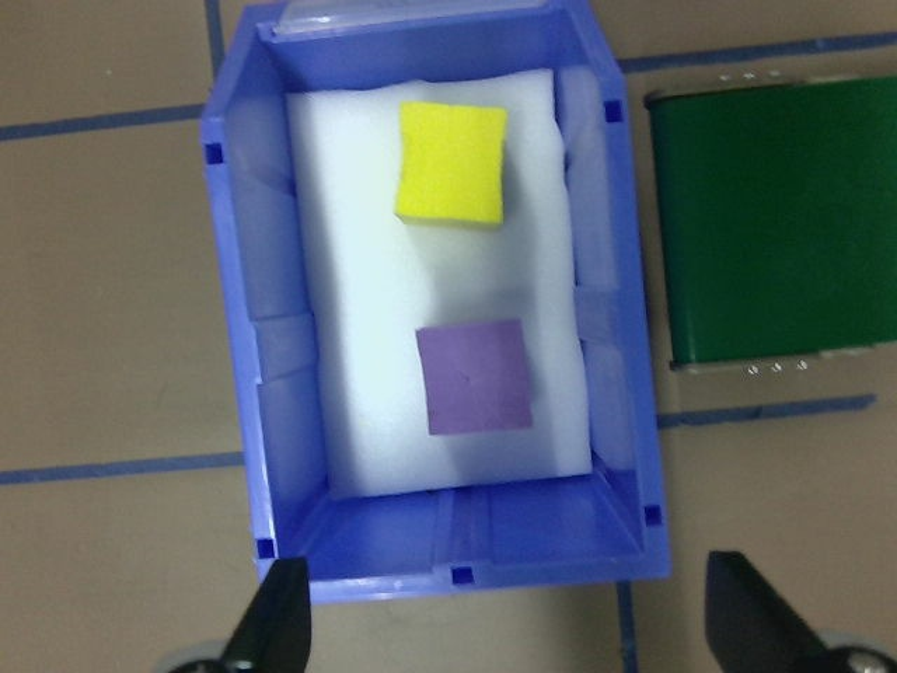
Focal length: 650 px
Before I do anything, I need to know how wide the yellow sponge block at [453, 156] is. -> 53 millimetres
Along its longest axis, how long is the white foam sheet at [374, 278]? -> 259 millimetres
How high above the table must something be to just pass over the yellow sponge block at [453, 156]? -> 95 millimetres
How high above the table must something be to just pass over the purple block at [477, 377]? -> 94 millimetres
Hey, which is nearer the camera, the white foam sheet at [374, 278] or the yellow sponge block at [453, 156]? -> the yellow sponge block
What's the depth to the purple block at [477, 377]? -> 358 millimetres
